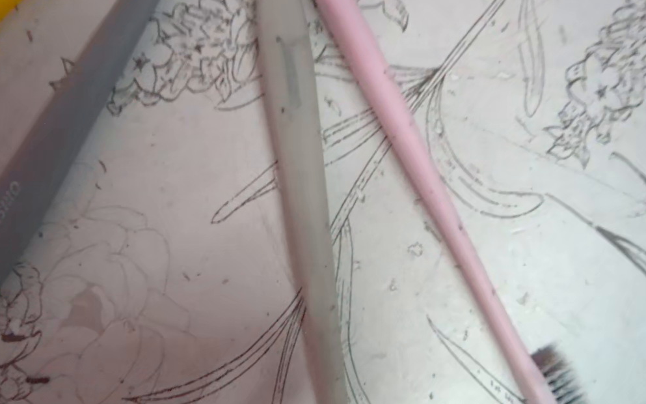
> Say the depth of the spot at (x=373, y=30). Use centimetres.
13.8 cm, roughly.
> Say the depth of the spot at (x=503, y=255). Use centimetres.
13.7 cm, roughly.
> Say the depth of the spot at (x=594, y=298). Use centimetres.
13.7 cm, roughly.
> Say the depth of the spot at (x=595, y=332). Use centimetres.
13.7 cm, roughly.
